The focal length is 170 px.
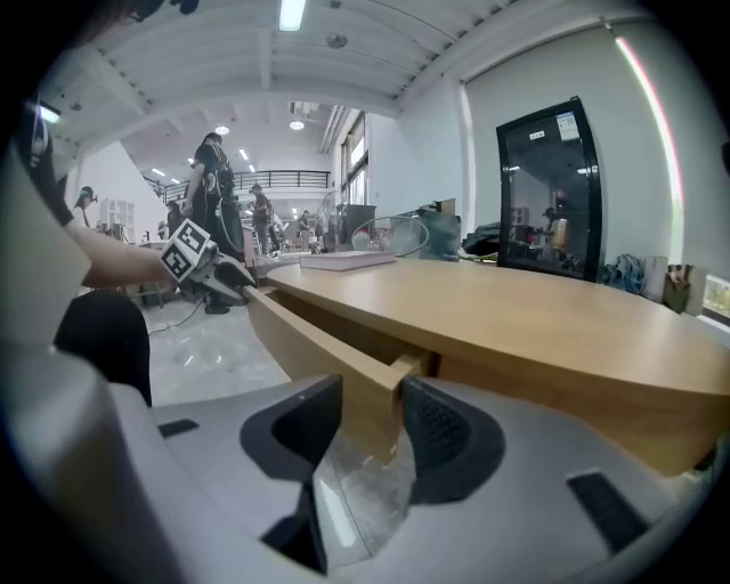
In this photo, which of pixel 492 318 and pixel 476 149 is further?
pixel 476 149

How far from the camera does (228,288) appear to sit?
0.28 m

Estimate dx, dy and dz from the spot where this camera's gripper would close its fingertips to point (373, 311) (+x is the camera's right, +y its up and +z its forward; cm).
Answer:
(0.8, 3.3, 4.0)

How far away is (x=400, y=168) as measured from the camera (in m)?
2.33

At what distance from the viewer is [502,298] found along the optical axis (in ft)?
0.57

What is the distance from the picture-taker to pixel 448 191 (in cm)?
162.4

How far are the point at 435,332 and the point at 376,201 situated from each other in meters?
3.60

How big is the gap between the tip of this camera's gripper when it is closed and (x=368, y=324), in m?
0.05

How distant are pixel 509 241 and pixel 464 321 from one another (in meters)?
0.68

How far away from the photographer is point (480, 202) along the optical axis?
4.820 feet

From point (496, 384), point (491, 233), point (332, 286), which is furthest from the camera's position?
point (491, 233)

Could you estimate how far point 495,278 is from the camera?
28.5 cm

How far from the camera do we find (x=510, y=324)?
11.1 centimetres

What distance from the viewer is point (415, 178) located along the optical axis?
2.08 metres

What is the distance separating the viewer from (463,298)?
0.18 m

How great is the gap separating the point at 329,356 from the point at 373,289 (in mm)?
122

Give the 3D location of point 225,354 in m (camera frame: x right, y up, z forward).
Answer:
(-0.801, -0.355, 0.735)

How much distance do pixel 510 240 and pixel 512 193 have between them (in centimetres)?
18.8

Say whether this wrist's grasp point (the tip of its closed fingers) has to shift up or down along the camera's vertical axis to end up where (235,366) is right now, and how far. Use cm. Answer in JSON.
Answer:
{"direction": "down", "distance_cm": 32.2}

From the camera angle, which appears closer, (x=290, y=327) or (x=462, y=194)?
(x=290, y=327)

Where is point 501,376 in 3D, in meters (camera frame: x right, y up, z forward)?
(0.084, -0.057, 0.089)

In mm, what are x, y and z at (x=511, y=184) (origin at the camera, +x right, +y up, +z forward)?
(550, 415, 500)

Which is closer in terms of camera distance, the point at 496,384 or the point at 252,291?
the point at 496,384

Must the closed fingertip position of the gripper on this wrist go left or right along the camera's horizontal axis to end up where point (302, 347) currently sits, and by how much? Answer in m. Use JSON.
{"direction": "left", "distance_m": 0.050}

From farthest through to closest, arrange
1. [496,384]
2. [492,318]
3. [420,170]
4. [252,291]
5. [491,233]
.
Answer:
[420,170]
[491,233]
[252,291]
[492,318]
[496,384]

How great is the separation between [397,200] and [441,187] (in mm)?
985

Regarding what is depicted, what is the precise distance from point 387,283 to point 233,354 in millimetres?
987
